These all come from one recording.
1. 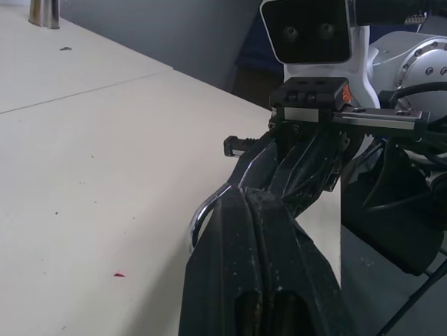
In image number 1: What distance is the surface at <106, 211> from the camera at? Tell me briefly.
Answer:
About 24.3 cm from the camera.
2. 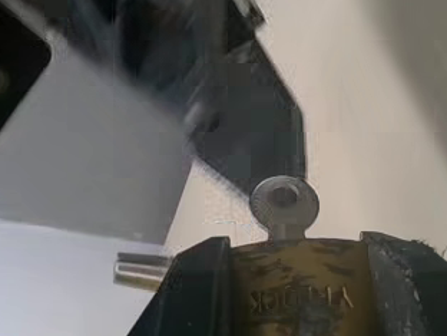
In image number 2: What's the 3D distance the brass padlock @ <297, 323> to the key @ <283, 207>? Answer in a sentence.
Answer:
They're about 2.9 cm apart.
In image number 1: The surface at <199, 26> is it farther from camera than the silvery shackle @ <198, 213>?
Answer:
yep
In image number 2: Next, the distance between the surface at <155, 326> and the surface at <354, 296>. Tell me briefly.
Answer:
About 3.2 cm apart.
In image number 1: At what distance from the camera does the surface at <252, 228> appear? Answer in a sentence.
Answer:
I'd estimate 7.2 cm.
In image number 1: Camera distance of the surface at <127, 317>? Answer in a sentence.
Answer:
I'd estimate 17.8 cm.
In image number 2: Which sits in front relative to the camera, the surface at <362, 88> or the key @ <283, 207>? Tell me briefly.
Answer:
The key @ <283, 207>.
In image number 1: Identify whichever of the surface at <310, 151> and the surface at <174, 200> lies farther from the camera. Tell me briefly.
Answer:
Looks like the surface at <174, 200>.
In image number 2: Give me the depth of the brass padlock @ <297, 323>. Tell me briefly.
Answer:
About 8.2 cm.
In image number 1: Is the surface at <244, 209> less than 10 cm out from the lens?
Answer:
yep
